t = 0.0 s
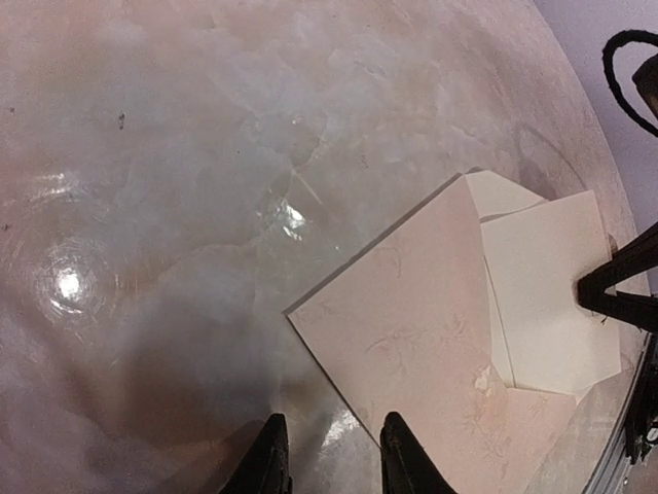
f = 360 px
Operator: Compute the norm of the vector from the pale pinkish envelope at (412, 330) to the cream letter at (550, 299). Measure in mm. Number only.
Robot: 91
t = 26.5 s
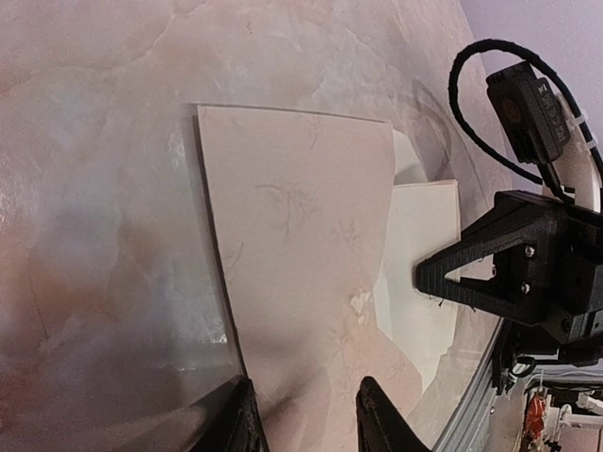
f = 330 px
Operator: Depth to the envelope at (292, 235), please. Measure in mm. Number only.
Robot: 113
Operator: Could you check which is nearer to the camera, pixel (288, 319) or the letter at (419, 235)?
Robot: pixel (288, 319)
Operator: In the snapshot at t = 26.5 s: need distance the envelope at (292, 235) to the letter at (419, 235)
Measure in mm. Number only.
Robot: 82
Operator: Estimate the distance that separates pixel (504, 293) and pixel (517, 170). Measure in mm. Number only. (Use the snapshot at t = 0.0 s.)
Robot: 87
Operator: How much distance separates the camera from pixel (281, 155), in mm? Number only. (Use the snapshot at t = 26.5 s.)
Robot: 113
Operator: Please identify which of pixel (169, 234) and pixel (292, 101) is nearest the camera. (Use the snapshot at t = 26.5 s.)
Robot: pixel (169, 234)
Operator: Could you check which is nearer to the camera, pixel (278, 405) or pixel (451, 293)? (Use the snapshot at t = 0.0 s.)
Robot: pixel (278, 405)
